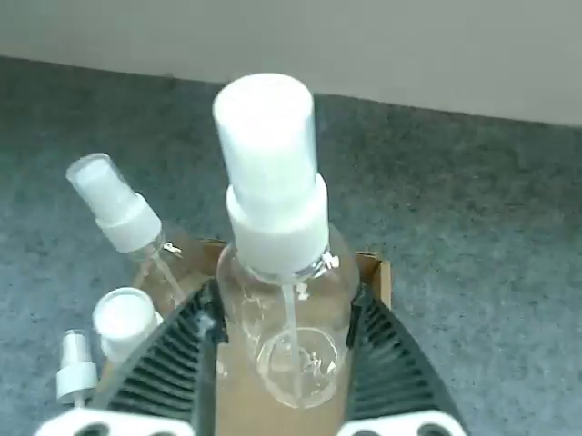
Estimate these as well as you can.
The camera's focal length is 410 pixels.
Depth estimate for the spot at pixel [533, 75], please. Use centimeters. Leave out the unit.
30.9
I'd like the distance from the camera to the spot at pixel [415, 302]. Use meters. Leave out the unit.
0.274
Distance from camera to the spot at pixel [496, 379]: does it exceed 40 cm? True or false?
False.
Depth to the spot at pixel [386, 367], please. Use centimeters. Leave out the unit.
9.2
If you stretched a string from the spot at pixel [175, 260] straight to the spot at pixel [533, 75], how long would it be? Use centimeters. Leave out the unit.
28.9
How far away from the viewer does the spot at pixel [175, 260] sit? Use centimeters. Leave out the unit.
20.3
